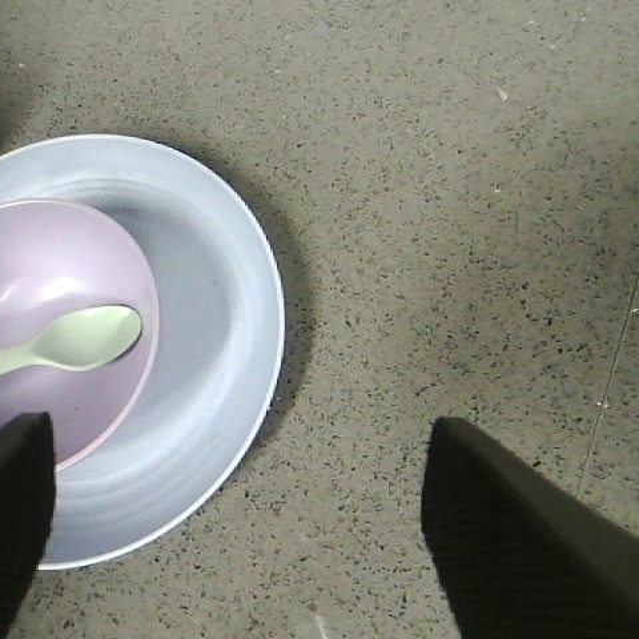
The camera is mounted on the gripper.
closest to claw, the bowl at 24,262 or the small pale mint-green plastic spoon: small pale mint-green plastic spoon
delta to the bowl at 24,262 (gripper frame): 11.7 cm to the left, 4.0 cm down, 23.4 cm forward
